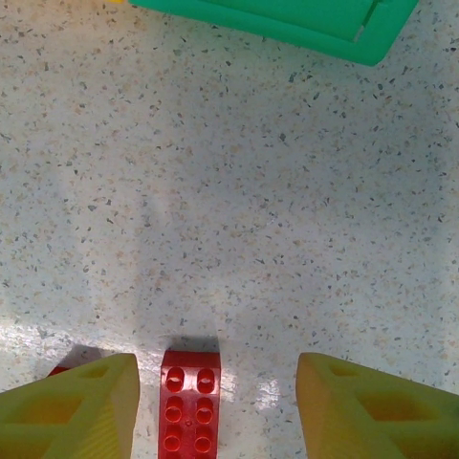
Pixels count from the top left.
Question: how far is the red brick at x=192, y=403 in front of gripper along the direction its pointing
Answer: Around 7 cm.

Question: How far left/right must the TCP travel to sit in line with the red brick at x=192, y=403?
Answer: Left: 1 cm.

